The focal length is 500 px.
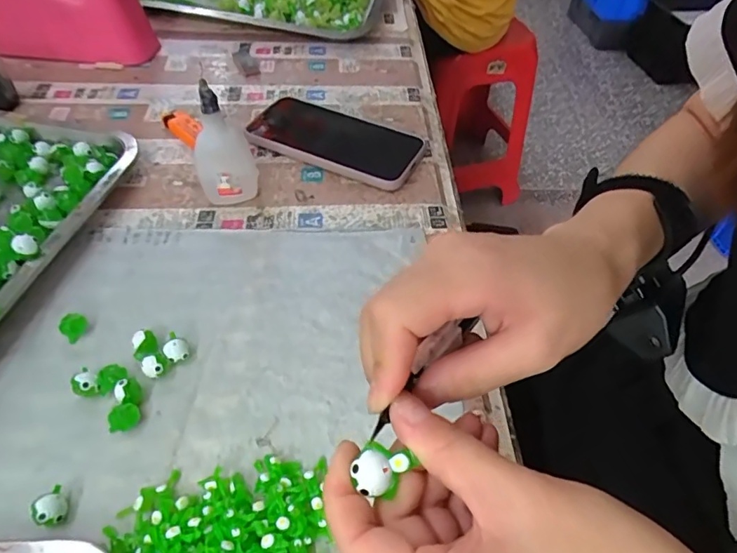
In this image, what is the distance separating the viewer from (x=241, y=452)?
0.288 m

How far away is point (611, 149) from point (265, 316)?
1969 millimetres

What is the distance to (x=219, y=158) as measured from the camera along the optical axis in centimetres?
39.5

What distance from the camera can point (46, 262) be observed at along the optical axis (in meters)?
0.367

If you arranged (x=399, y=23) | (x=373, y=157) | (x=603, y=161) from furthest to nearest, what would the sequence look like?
(x=603, y=161) > (x=399, y=23) > (x=373, y=157)

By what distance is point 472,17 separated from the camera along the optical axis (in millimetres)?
1117

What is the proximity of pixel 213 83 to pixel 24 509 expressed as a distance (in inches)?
17.10

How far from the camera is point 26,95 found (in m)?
0.527

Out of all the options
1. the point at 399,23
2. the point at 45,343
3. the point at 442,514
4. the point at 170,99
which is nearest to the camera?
the point at 442,514

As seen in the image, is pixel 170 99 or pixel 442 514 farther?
pixel 170 99

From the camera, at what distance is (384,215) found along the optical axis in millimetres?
419

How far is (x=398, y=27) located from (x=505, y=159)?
39.16 inches

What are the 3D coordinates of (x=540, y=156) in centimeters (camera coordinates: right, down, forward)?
(65.9, -46.1, 186.2)

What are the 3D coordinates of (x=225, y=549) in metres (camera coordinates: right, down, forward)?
(-0.067, 0.128, 0.237)

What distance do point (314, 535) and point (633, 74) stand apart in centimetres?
278.6

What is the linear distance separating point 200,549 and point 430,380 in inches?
5.81

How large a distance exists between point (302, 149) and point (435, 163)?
0.413 feet

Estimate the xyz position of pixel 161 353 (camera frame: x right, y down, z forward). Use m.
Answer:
(-0.132, 0.049, 0.326)

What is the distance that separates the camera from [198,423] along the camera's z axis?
0.300 meters

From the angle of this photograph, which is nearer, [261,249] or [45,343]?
[45,343]

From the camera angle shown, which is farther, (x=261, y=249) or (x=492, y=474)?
(x=261, y=249)

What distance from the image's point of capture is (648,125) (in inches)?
82.87

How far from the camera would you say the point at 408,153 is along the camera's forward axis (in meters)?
0.455
